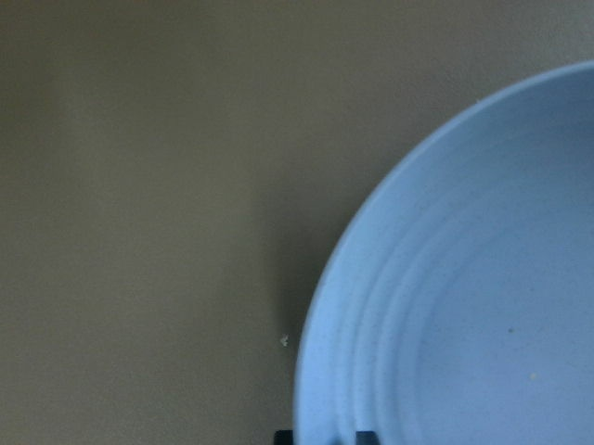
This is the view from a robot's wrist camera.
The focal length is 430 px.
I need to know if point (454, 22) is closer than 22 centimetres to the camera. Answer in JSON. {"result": true}
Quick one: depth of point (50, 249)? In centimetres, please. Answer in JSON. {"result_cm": 16}
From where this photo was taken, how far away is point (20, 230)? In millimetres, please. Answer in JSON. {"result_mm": 161}
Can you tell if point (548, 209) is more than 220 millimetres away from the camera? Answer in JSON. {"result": false}
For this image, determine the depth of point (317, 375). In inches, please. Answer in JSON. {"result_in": 6}
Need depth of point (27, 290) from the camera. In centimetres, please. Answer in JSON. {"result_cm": 16}
